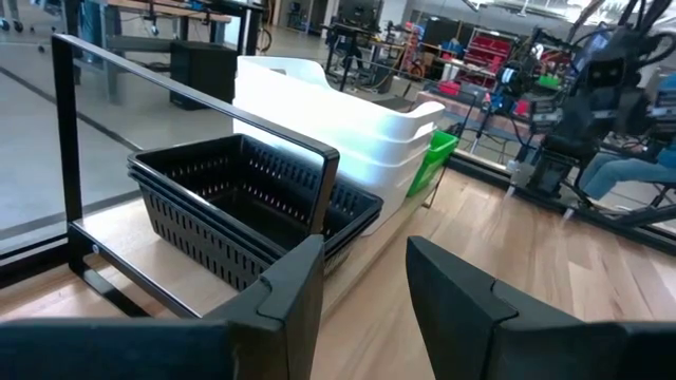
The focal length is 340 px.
Tell me how far into the scene the black perforated baskets seen at [243, 206] sits, measured from the camera. -> about 318 mm
From the wrist camera, does the black perforated baskets seen at [243, 206] show up left or right of the gripper? -> left
